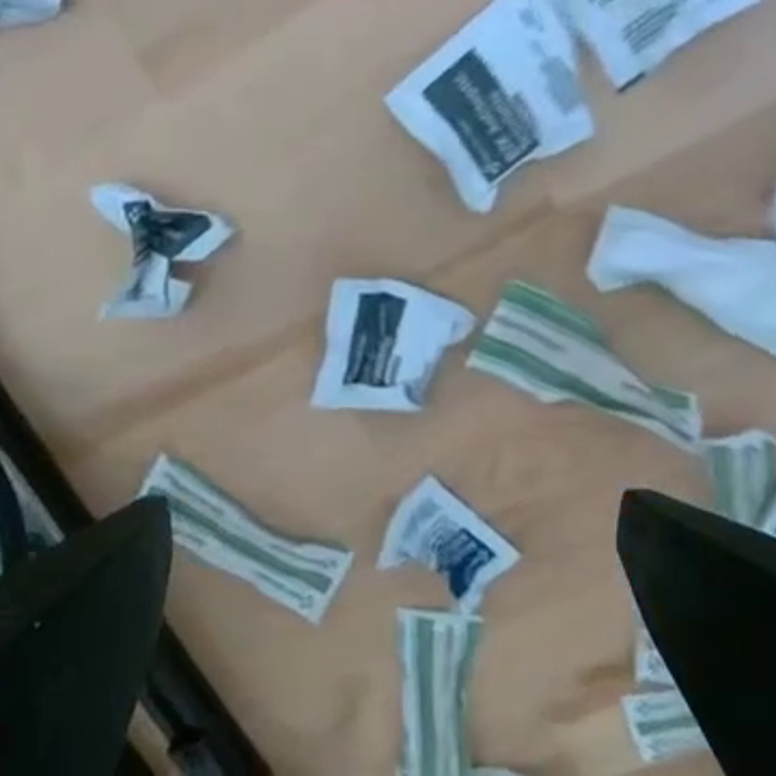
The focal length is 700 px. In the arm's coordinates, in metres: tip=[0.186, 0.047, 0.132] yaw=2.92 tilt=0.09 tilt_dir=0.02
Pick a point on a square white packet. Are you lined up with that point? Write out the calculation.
Square white packet: pixel (384, 348)
Going straight down, the gripper lands at: (393, 300)
Error right in the image ≈ -0.002 m
Error up in the image ≈ -0.017 m
Image right, in the arm's axes = (cos(yaw), sin(yaw)) = (cos(2.92), sin(2.92)) = (-0.976, 0.220)
Image up, in the arm's axes = (-sin(yaw), cos(yaw)) = (-0.220, -0.976)
Move = error right * image right + error up * image up = -0.002 * (-0.976, 0.220) + (-0.017) * (-0.220, -0.976) = (0.006, 0.016) m
New position = tip + move = (0.186, 0.047) + (0.006, 0.016) = (0.192, 0.063) m
Distance to move = sqrt(0.006^2 + 0.016^2) = 0.017 m
Lined up (within 0.02 m)? 0.017 < 0.02, so yes
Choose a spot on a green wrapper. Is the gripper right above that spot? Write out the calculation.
Green wrapper: pixel (580, 373)
Going straight down, the gripper lands at: (393, 300)
Error right in the image ≈ 0.066 m
Error up in the image ≈ -0.024 m
Image right, in the arm's axes = (cos(yaw), sin(yaw)) = (cos(2.92), sin(2.92)) = (-0.976, 0.220)
Image up, in the arm's axes = (-sin(yaw), cos(yaw)) = (-0.220, -0.976)
Move = error right * image right + error up * image up = 0.066 * (-0.976, 0.220) + (-0.024) * (-0.220, -0.976) = (-0.059, 0.038) m
New position = tip + move = (0.186, 0.047) + (-0.059, 0.038) = (0.127, 0.085) m
Distance to move = sqrt((-0.059)^2 + 0.038^2) = 0.070 m
Lined up (within 0.02 m)? 0.070 >= 0.02, so no
